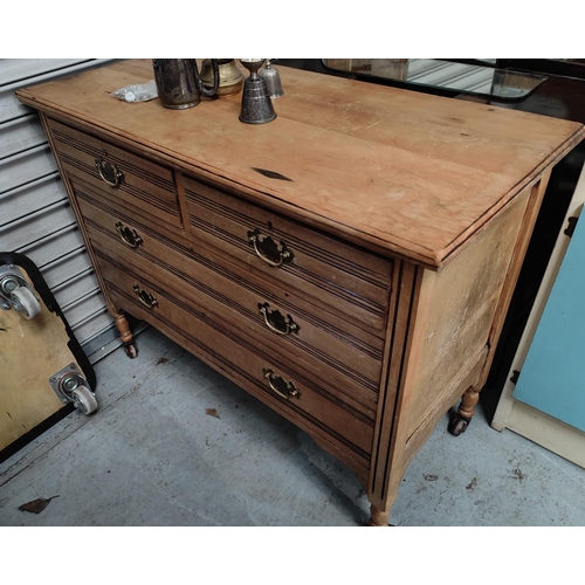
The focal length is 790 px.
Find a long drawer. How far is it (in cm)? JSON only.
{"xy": [243, 302], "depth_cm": 173.1}
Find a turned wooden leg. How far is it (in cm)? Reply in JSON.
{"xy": [465, 411], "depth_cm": 205.6}
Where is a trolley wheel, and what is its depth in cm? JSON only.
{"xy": [25, 302], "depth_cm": 195.3}
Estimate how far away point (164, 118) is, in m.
1.75
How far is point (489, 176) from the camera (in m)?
1.49
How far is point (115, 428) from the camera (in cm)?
216.1
